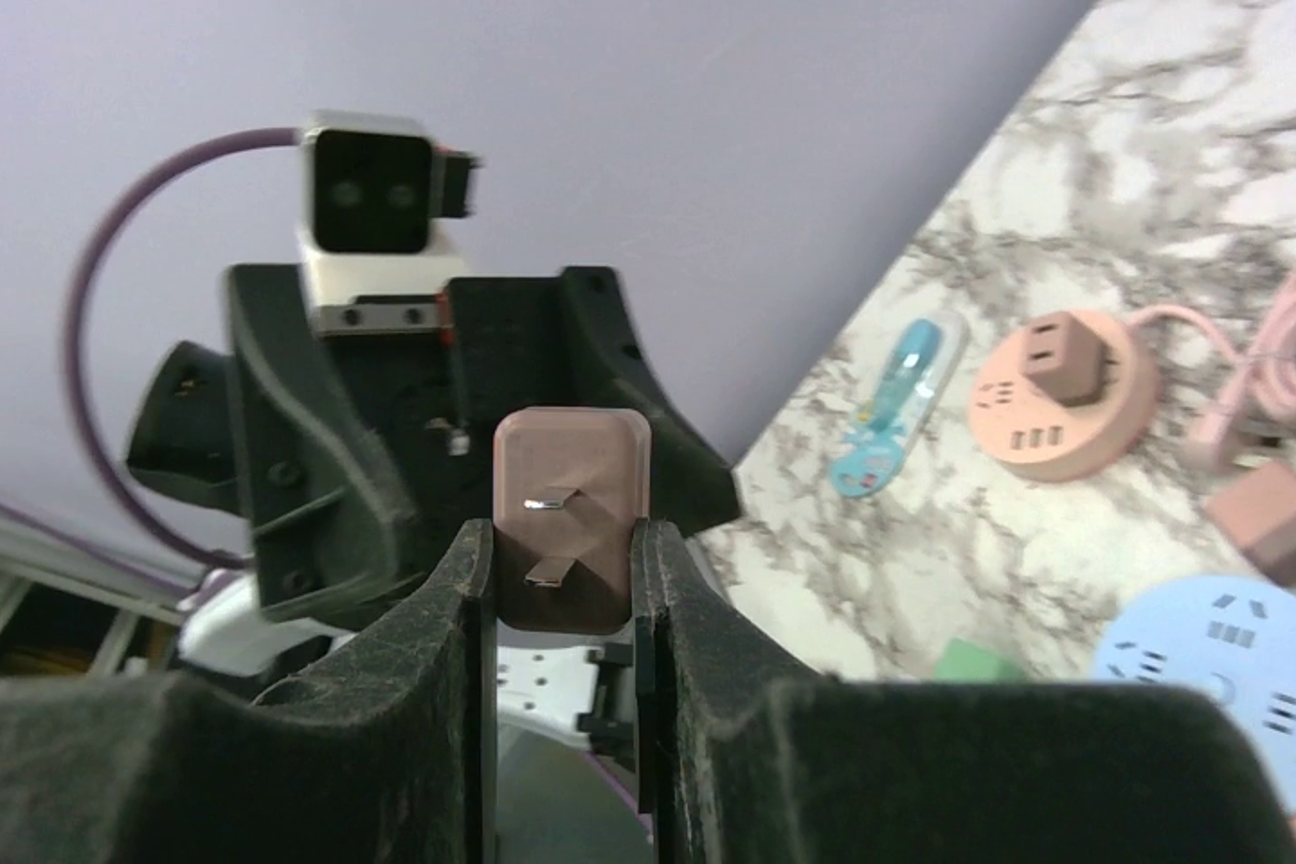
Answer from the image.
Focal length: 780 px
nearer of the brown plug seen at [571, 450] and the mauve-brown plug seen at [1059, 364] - the brown plug
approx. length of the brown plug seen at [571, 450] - 3.9 centimeters
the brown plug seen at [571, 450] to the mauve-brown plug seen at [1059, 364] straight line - 39.6 centimeters
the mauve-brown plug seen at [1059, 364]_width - 4.5 centimeters
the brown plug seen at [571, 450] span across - 2.5 centimeters
